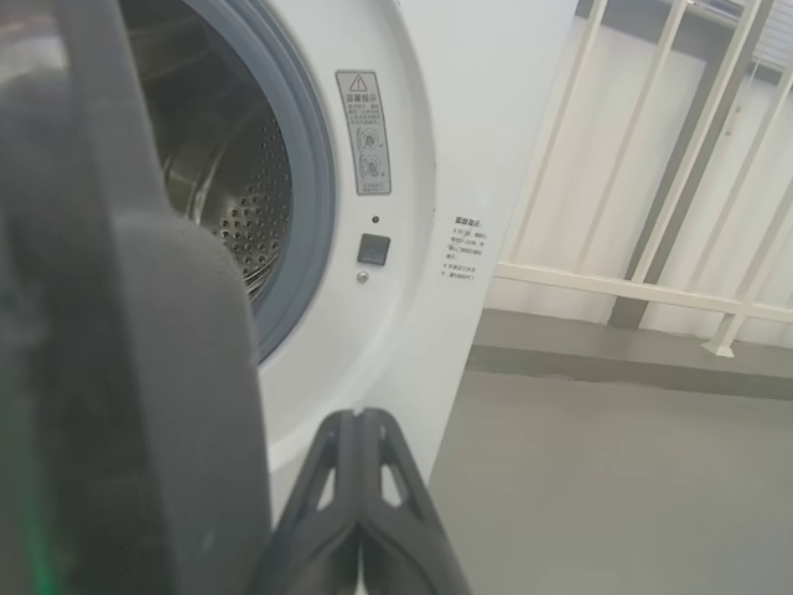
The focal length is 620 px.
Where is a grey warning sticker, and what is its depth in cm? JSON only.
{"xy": [356, 81], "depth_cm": 39.0}
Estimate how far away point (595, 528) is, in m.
0.946
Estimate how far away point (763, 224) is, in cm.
146.2
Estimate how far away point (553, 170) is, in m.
1.376
